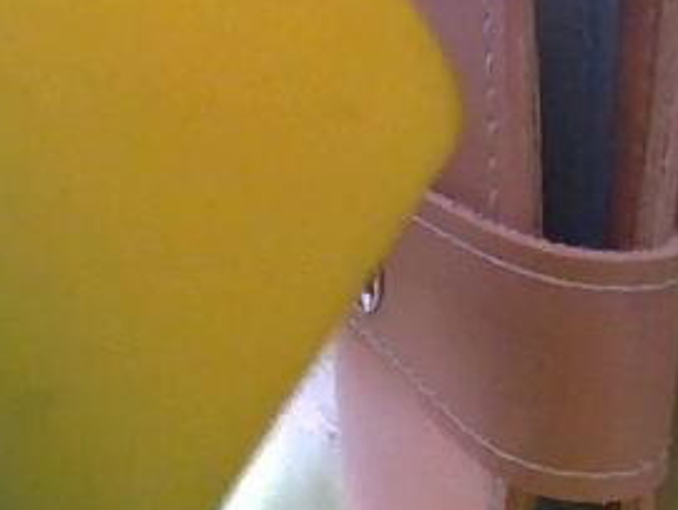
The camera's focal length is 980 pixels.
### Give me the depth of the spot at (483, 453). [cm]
Roughly 8.7 centimeters.

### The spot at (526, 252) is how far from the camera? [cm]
Somewhere near 7.9 centimeters.

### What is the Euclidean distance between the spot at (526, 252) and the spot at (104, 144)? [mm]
Looks like 43 millimeters.

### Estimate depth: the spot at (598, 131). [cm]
Looks like 8.5 centimeters.

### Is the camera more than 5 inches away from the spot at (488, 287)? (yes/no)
no

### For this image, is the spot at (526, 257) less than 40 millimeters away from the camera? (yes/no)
no

